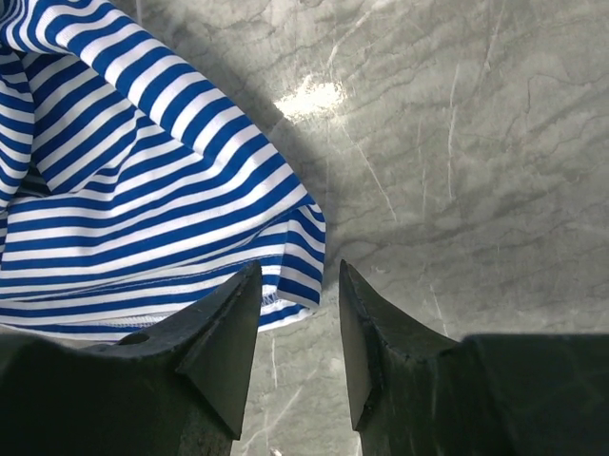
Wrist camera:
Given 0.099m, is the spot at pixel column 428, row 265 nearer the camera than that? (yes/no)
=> No
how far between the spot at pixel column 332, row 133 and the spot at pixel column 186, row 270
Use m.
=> 0.096m
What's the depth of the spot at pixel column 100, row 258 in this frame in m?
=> 0.174m
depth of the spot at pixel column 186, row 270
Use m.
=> 0.182m
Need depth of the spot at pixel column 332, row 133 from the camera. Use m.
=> 0.155m
